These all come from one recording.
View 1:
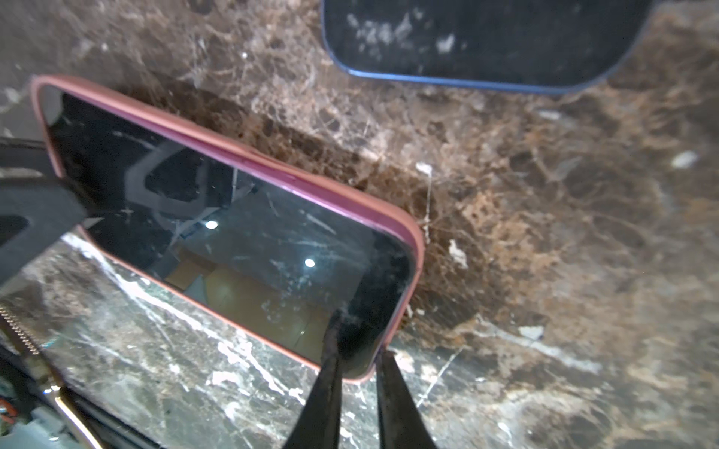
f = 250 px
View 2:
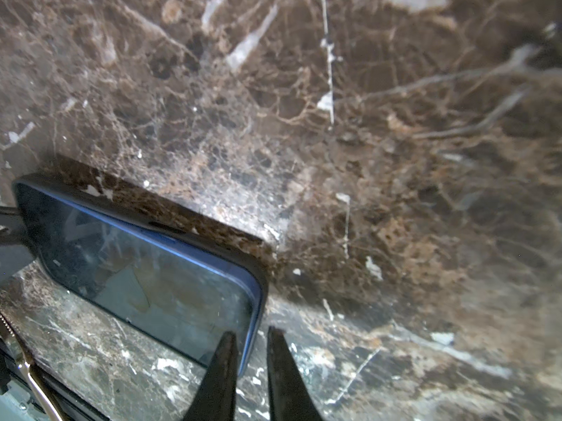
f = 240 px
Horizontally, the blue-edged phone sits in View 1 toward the right.
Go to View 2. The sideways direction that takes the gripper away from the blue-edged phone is right.
